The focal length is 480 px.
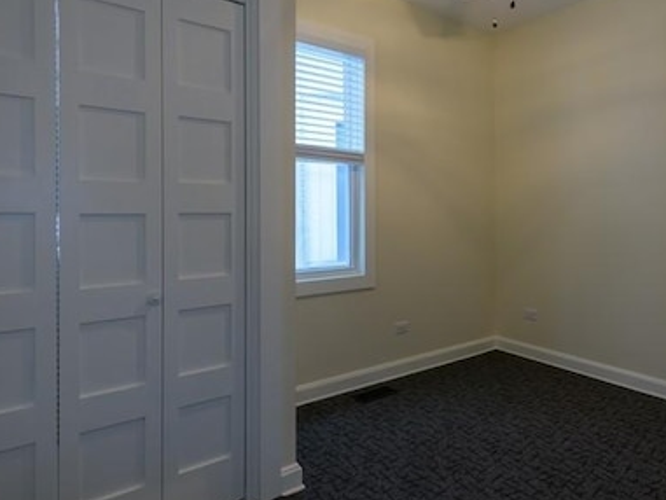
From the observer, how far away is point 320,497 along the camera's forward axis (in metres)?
2.15

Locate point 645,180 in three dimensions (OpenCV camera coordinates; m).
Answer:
(2.11, -0.47, 3.02)

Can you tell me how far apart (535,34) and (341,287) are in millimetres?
2555

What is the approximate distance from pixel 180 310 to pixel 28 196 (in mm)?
639

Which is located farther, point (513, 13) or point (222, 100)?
point (513, 13)

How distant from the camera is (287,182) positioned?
6.93 ft

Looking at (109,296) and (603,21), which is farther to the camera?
(603,21)

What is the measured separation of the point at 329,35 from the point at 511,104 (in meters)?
1.71

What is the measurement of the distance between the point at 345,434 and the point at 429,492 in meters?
0.69

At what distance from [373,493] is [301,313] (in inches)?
50.2

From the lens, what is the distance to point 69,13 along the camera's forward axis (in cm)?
168

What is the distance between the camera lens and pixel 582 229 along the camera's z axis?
135 inches

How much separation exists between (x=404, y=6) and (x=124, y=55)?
7.92 ft

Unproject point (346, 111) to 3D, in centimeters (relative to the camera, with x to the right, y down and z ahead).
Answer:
(11, -97, 331)

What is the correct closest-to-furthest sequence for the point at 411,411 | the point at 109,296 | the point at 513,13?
the point at 109,296, the point at 411,411, the point at 513,13

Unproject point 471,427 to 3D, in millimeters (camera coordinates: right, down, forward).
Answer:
(800, 1007, 2743)

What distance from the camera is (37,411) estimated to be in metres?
1.73

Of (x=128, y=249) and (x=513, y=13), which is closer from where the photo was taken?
(x=128, y=249)

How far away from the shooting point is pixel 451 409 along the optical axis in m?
2.99

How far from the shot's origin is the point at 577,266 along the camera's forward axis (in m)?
3.48

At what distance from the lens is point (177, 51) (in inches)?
73.6

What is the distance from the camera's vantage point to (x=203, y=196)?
1.96m

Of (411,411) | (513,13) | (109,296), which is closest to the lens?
(109,296)
